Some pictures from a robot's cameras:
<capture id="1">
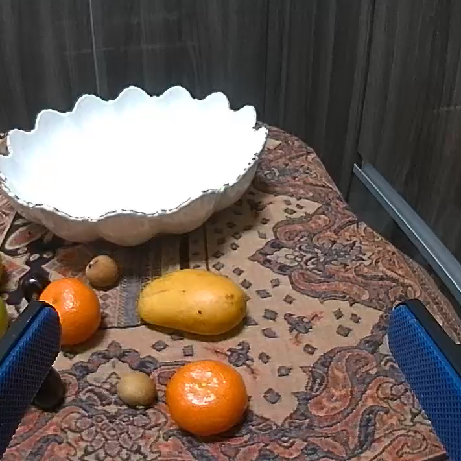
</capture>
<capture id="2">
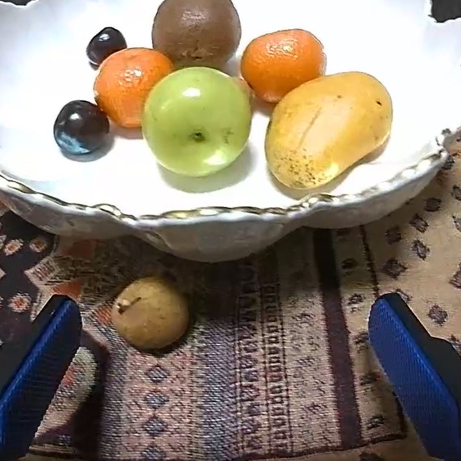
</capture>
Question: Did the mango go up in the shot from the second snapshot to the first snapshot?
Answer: no

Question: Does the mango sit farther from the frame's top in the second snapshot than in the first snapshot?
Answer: no

